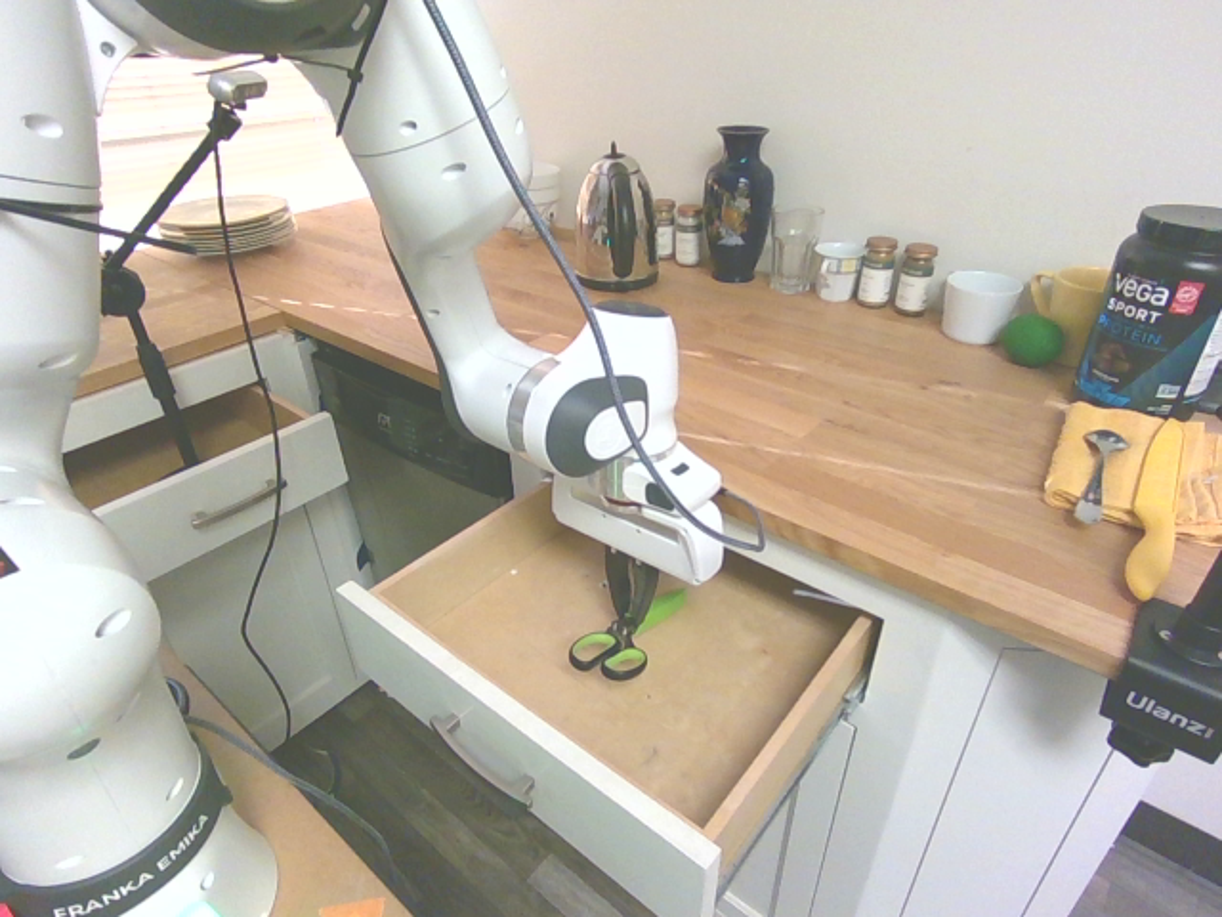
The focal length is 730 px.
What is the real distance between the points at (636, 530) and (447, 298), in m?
0.287
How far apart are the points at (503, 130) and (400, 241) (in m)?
0.117
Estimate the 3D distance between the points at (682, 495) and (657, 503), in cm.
2.6
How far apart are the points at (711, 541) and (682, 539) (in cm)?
2.7
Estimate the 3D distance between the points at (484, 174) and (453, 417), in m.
0.262
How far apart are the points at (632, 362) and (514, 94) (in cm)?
23.7
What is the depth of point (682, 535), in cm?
68.1
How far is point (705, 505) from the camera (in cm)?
68.3
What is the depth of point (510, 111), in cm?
43.5
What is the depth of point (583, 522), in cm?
77.3
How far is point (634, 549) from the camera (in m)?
0.733
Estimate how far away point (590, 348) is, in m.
0.605
